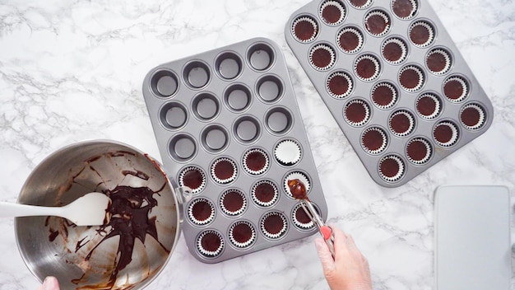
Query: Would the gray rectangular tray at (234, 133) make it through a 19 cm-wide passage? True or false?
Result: false
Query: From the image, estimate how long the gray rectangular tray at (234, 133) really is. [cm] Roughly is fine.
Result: My estimate is 38 cm.
